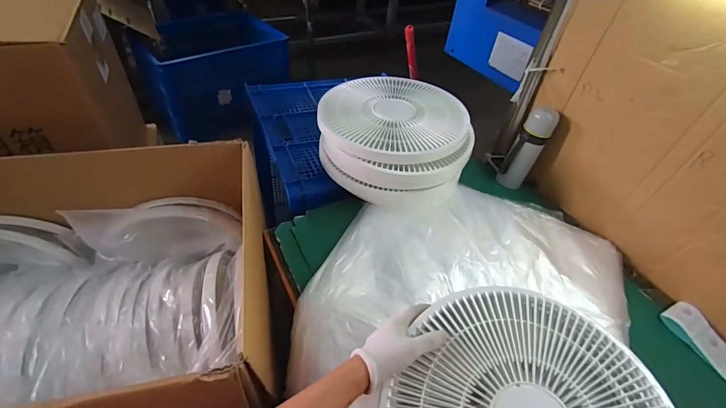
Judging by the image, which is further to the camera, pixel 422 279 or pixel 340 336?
pixel 422 279

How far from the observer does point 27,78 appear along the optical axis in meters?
0.761

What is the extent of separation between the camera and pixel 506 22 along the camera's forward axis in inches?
59.93

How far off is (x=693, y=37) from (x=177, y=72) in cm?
221.6

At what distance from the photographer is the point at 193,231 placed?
79.5 cm

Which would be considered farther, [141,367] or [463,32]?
[463,32]

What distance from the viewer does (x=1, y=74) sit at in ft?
2.465

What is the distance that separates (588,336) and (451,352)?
0.192m

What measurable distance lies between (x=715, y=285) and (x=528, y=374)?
0.654 meters

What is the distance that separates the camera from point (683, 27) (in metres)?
0.604

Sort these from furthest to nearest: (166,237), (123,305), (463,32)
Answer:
(463,32), (166,237), (123,305)

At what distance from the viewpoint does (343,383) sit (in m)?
0.394

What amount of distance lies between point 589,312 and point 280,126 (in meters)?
0.866

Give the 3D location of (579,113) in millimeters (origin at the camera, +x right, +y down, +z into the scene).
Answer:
(492, -206, 793)

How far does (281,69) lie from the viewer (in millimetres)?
2360

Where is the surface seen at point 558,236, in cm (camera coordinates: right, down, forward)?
(43.7, 7.2, 78.0)

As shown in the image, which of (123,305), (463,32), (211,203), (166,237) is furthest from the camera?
(463,32)

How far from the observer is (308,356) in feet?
1.846

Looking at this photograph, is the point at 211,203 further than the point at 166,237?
Yes

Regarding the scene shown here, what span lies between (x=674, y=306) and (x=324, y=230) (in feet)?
2.437

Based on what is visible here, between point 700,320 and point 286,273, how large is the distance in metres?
0.812

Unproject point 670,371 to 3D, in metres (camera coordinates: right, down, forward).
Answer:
(0.556, 0.304, 0.632)

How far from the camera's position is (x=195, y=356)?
0.579m
